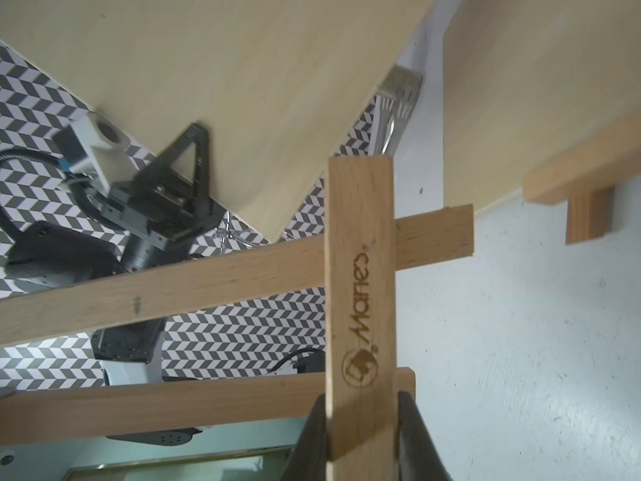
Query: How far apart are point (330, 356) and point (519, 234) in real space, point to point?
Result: About 232 mm apart.
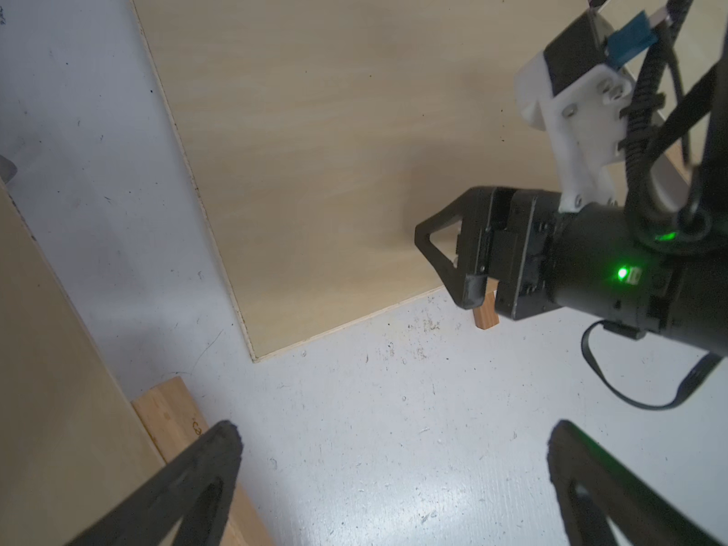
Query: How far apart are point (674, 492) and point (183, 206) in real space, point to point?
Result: About 587 mm apart.
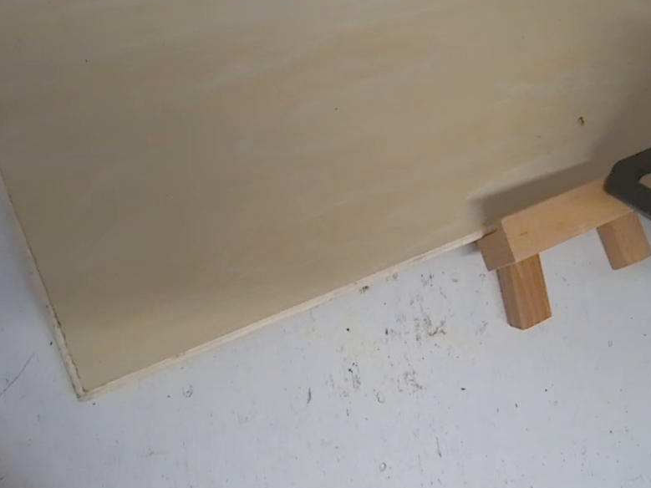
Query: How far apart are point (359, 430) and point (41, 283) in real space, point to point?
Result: About 151 mm apart.
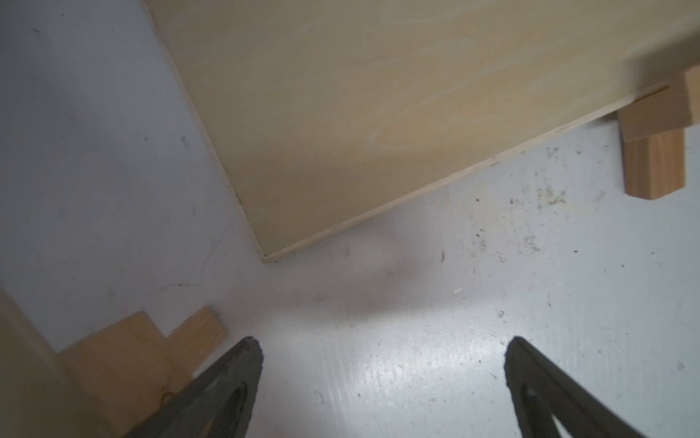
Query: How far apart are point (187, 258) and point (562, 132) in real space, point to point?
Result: About 214 mm apart.
